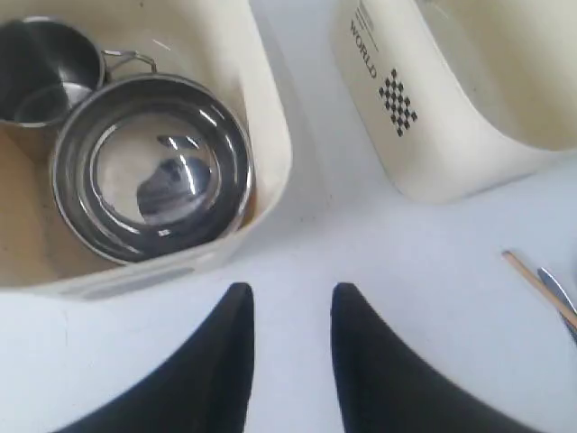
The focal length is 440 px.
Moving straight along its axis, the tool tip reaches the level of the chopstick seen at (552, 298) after 0.232 m.
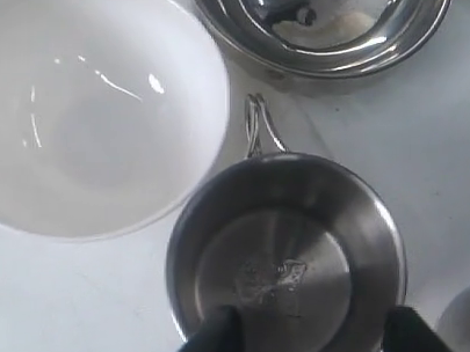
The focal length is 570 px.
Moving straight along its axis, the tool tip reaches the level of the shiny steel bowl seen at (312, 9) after 0.172 m.
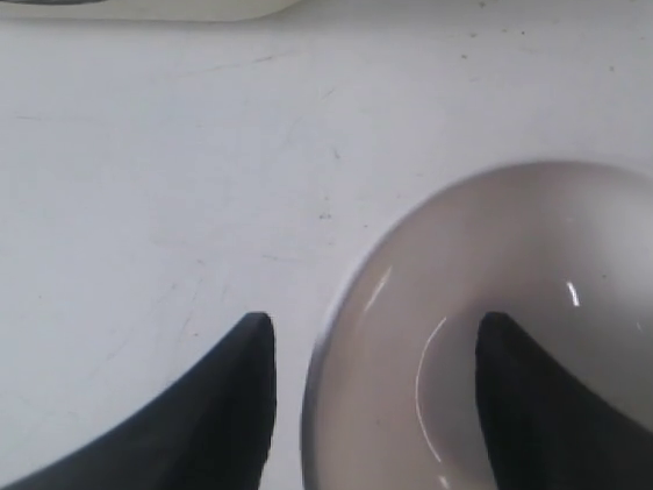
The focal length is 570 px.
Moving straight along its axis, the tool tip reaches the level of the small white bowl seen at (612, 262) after 0.034 m.
